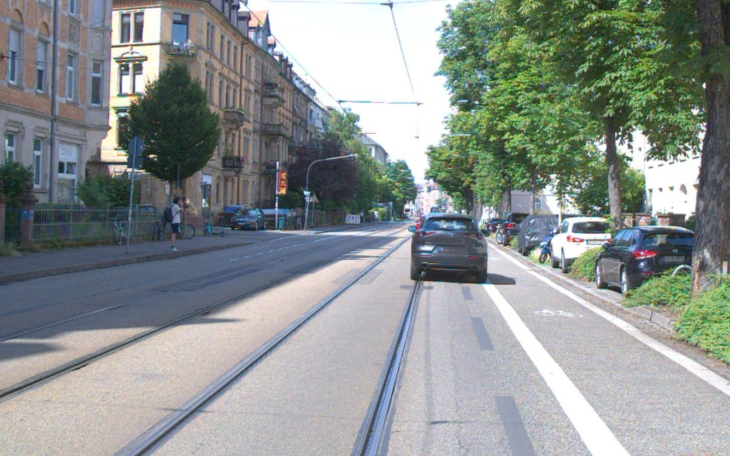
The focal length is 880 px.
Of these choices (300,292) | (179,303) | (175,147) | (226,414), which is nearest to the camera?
(226,414)

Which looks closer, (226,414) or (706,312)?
(226,414)

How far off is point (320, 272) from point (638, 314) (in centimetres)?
908

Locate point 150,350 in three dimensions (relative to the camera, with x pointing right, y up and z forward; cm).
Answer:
(-227, -124, 951)

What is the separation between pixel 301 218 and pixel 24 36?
37520 mm

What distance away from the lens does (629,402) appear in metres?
7.37

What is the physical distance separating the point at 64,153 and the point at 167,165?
6.71 meters

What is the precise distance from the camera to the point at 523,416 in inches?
262

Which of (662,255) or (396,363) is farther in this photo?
(662,255)

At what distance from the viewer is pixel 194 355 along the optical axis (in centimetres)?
916

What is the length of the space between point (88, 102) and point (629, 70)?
101ft

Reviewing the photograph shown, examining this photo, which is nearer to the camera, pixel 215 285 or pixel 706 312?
pixel 706 312

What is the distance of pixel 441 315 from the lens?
13175 millimetres

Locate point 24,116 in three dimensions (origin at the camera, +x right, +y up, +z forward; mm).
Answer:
(-14242, 4458, 37692)

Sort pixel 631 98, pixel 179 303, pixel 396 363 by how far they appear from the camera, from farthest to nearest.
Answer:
1. pixel 631 98
2. pixel 179 303
3. pixel 396 363

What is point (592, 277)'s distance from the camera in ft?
74.9

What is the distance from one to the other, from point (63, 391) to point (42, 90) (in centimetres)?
3537

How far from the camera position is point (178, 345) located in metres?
9.73

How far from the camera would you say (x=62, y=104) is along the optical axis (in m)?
41.1

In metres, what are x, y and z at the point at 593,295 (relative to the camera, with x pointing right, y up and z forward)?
(4.84, -1.36, 18.50)

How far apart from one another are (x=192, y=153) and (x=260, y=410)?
42837mm

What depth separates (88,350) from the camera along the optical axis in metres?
9.44

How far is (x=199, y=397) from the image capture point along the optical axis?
731 cm
